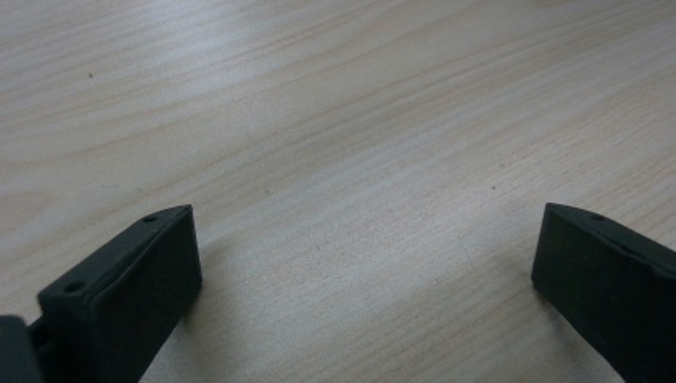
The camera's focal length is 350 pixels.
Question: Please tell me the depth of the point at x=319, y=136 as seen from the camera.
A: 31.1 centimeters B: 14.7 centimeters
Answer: B: 14.7 centimeters

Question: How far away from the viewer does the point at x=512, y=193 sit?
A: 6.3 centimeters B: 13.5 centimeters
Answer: B: 13.5 centimeters

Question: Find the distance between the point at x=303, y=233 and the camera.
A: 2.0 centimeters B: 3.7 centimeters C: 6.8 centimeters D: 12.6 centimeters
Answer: D: 12.6 centimeters

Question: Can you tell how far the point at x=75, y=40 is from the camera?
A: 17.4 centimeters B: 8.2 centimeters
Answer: A: 17.4 centimeters

